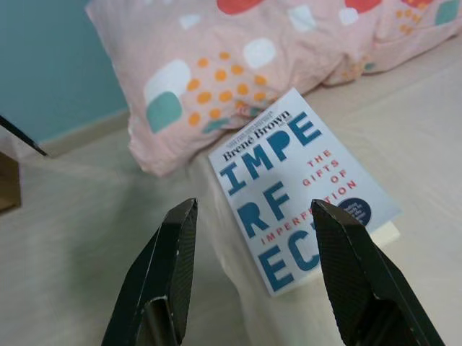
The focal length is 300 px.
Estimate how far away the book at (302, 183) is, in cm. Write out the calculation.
Real span ≈ 14.6 cm
Edge pixels: (234, 216), (355, 158)
Span in pixels = √((355 - 234)² + (216 - 158)²) = 134 px
Distance = focal length × real span / span in pixels = 300 × 14.6 / 134 = 32.7 cm
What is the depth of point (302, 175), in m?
0.322
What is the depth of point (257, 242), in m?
0.318
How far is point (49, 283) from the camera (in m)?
0.814
